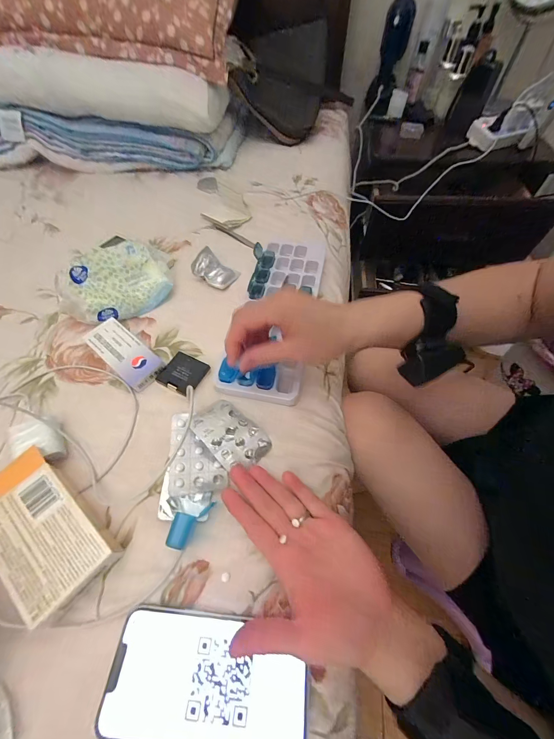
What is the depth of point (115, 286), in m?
0.38
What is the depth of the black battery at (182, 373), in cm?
34.9
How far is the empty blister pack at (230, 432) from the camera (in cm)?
30.5
